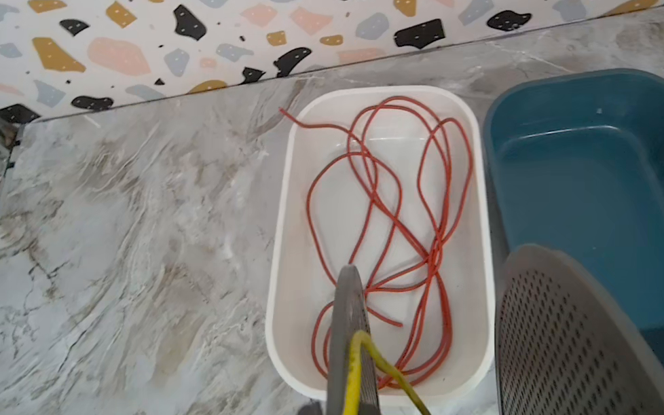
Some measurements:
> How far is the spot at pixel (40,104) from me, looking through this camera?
55.2 centimetres
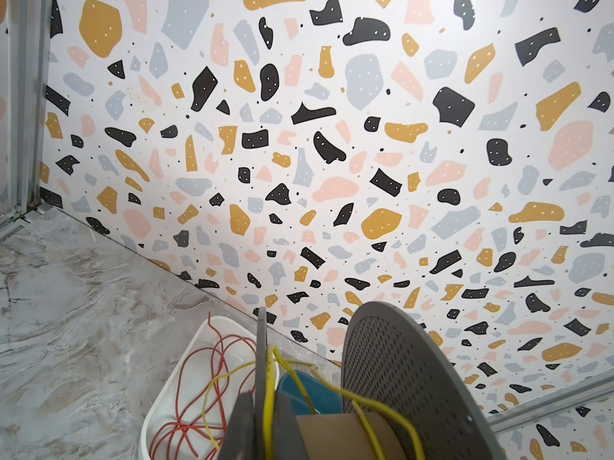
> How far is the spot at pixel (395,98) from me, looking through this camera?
42.6 centimetres
